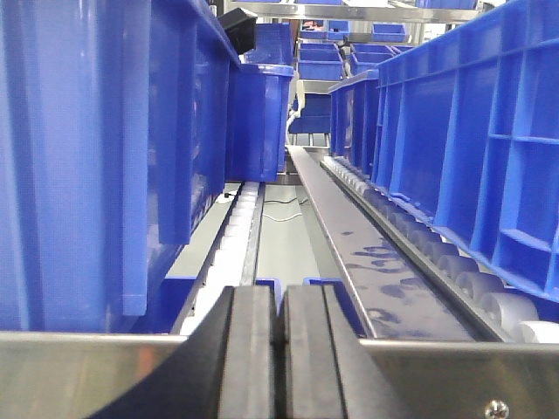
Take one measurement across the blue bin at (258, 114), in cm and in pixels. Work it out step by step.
Real size ≈ 17.2 cm
Opposite edges: (255, 180), (262, 65)
Size in pixels = √((262 - 255)² + (180 - 65)²) = 115 px
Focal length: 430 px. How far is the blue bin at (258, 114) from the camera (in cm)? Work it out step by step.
Depth = focal length · real size / size in pixels = 430 · 17.2 / 115 = 64.3 cm
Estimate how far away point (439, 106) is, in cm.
38.6
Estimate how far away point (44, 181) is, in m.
0.178
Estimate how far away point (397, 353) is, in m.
0.193
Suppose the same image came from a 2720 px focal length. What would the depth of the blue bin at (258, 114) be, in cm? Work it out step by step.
Depth = focal length · real size / size in pixels = 2720 · 17.2 / 115 = 406.8 cm
